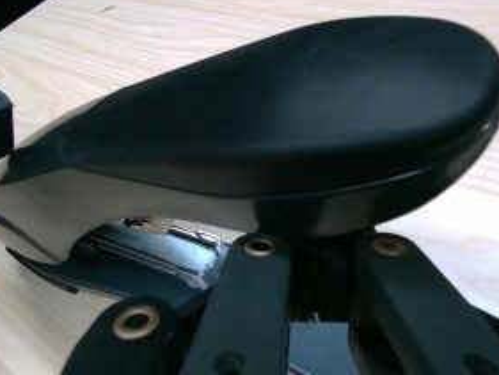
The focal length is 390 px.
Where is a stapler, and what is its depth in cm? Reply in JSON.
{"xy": [295, 139], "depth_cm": 6.7}
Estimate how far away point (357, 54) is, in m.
0.074
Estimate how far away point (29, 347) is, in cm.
19.0
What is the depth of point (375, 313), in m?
0.065
